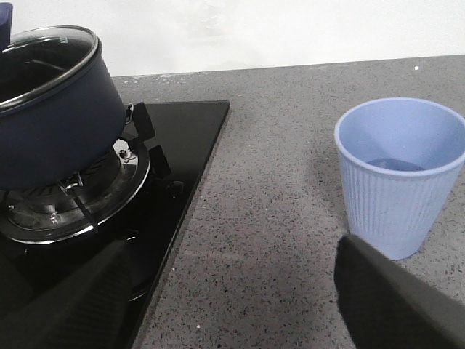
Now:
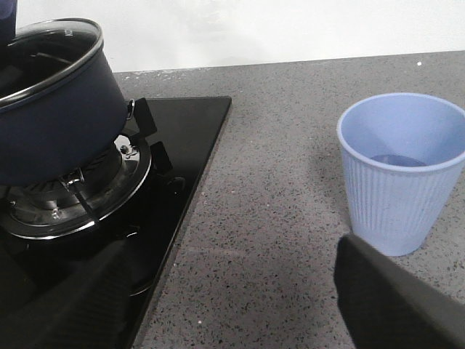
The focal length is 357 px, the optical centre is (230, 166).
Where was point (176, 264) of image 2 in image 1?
[174, 268]
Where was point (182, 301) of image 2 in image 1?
[181, 305]
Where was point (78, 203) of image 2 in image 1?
[76, 207]
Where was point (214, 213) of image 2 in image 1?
[213, 217]
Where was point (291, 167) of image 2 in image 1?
[289, 171]
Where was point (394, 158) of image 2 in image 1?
[392, 162]
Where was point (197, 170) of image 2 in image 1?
[196, 174]
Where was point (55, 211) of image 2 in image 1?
[54, 215]
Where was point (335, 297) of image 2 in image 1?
[333, 301]
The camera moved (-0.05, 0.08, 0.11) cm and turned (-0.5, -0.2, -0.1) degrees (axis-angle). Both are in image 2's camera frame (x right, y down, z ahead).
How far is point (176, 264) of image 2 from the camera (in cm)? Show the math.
Same point in image 1: (174, 268)
Lens distortion: small
Without the rotation = (174, 268) rotated by (0.5, 0.2, 0.1) degrees = (175, 264)
Parallax in x = 175 - 176 = -1 px, too small to triangulate
Estimated depth ≈ 31.5 cm
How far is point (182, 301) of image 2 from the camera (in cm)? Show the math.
Same point in image 1: (181, 305)
Lens distortion: small
Without the rotation = (181, 305) rotated by (0.5, 0.2, 0.1) degrees = (182, 301)
Parallax in x = 182 - 182 = 0 px, too small to triangulate
Estimated depth ≈ 28.9 cm
